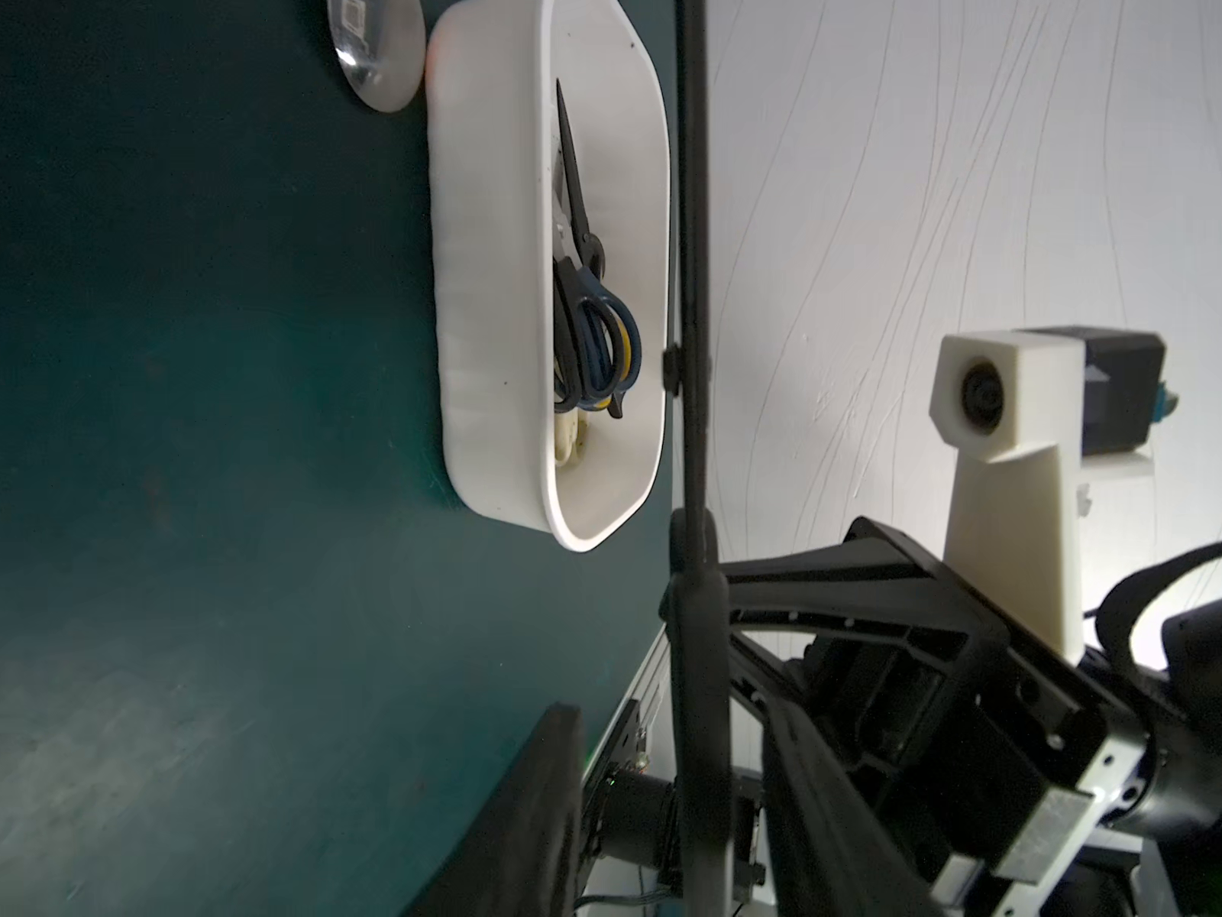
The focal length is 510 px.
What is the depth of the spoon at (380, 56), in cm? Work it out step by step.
Actual size ≈ 3.3 cm
Opposite edges: (337, 56), (424, 56)
Size in pixels = 424 - 337 = 87 px
Distance from the camera = focal length × actual size / size in pixels = 510 × 3.3 / 87 = 19.3 cm
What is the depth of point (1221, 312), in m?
0.517
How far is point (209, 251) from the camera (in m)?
0.142
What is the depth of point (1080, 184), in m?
0.522
